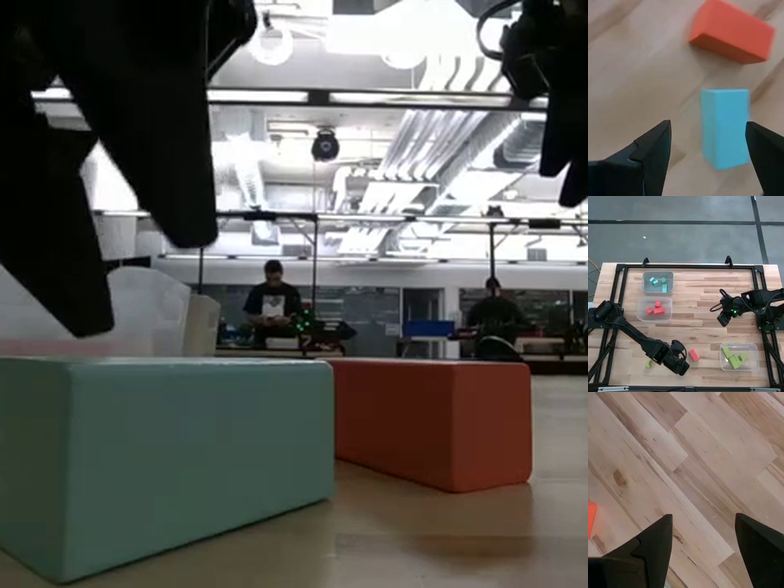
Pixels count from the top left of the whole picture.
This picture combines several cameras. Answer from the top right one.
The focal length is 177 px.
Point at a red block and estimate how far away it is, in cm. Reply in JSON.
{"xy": [731, 30], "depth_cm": 13.1}
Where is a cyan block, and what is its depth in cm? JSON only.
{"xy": [726, 126], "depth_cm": 13.5}
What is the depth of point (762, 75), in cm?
18.0
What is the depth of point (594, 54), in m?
0.127
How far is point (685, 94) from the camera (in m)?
0.153
